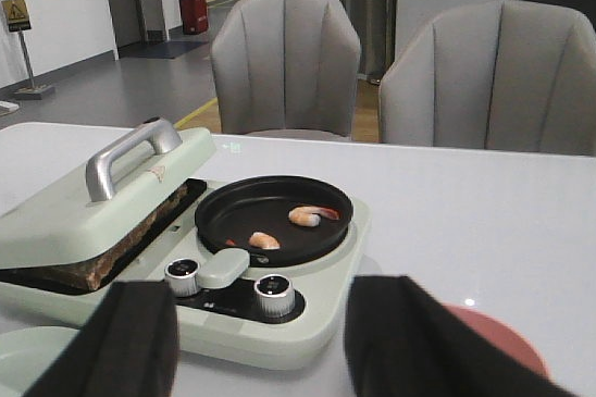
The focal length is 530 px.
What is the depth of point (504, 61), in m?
1.226
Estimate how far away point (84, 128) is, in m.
1.102
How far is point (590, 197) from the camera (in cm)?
69.4
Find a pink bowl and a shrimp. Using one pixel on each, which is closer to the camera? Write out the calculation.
Pink bowl: at (504, 336), depth ~ 40.0 cm
Shrimp: at (262, 240), depth ~ 52.0 cm
Comparison: 40.0 < 52.0
Answer: pink bowl
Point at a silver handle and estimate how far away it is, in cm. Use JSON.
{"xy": [158, 132], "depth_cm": 55.8}
